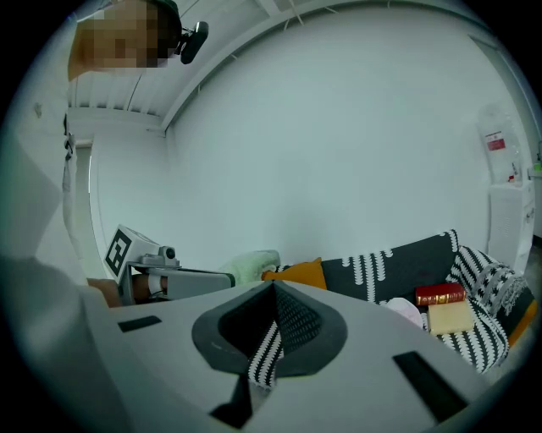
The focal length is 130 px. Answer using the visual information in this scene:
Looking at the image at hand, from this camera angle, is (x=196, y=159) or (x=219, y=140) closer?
(x=219, y=140)

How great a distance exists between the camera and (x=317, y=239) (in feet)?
2.689

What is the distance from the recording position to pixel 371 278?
605mm

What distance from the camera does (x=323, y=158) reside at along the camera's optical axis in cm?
72.7

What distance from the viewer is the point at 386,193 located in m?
0.591

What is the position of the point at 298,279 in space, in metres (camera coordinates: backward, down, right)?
(-0.698, 0.378, 0.156)

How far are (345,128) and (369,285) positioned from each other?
0.966 meters

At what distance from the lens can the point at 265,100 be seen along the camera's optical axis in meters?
0.818

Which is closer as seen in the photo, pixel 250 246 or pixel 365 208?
pixel 365 208

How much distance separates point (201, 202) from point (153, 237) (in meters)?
0.659

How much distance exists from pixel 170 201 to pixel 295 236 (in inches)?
60.07

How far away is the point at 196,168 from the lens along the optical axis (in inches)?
49.34

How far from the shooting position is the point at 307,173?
30.97 inches

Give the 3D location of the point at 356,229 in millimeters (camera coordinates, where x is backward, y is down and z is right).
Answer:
(-700, 87, 515)

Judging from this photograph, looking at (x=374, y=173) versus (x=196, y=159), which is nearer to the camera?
(x=374, y=173)

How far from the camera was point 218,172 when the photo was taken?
3.671ft

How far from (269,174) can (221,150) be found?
57.2 centimetres
